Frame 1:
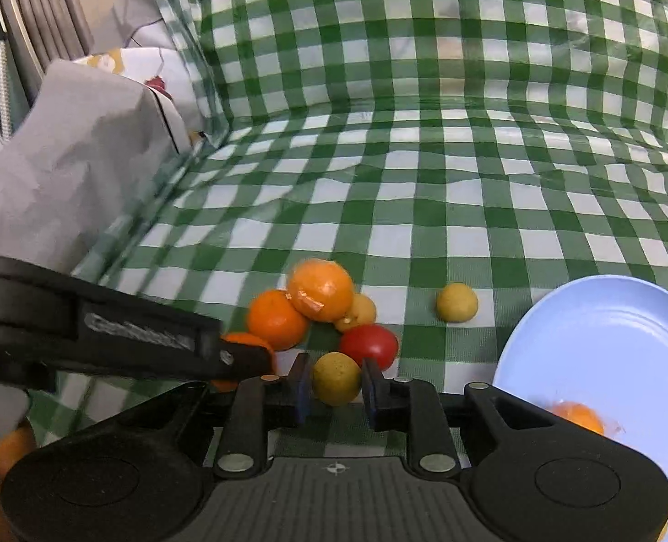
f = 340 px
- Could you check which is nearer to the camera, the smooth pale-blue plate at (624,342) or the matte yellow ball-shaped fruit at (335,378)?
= matte yellow ball-shaped fruit
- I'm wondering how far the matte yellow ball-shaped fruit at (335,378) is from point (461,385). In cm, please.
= 9.6
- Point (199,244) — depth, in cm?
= 30.7
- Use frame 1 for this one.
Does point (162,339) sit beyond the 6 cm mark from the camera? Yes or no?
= Yes.
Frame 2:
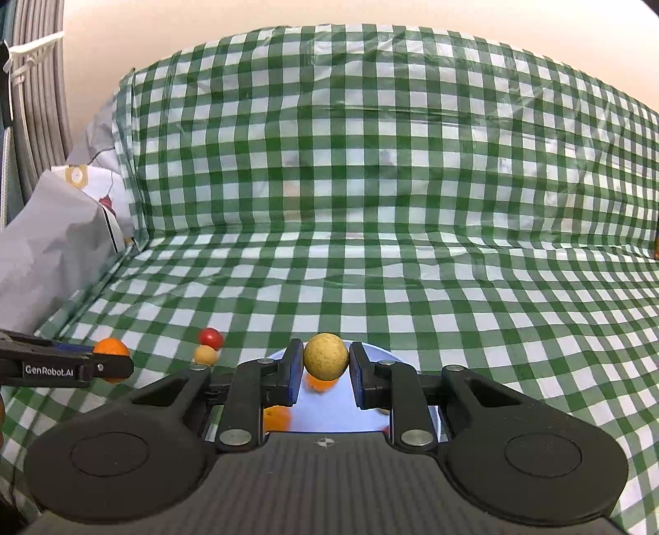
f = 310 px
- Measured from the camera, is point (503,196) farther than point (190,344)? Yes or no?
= Yes.
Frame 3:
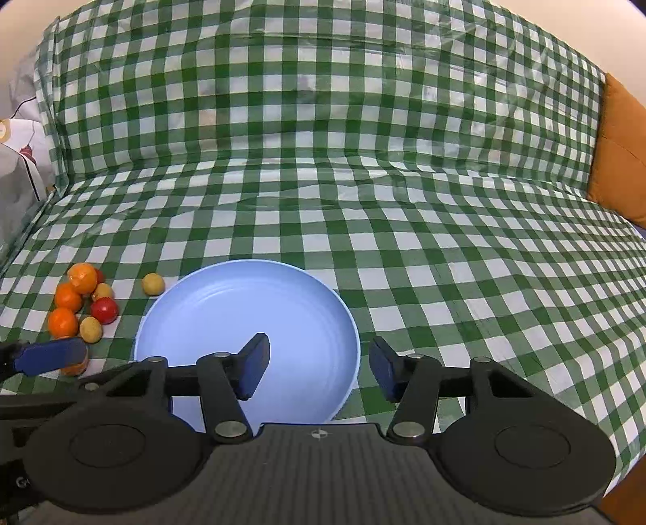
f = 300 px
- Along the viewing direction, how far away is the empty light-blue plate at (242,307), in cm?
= 30.3
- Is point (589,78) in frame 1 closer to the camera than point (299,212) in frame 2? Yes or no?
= Yes.
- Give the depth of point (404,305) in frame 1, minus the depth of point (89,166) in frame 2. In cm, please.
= -29.7
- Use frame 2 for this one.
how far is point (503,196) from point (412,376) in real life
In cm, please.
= 60.6
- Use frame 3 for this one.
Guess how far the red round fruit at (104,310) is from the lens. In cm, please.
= 26.5
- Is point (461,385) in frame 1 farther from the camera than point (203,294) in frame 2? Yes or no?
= No.
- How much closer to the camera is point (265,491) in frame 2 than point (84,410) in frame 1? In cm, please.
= 15.5
